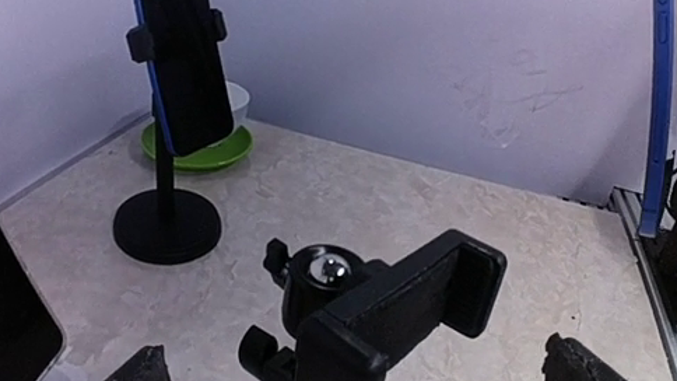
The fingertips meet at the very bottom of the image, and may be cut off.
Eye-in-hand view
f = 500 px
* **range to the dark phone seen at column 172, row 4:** 36 cm
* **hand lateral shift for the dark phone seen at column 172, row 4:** Left 14 cm
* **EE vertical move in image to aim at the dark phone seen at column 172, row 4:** Up
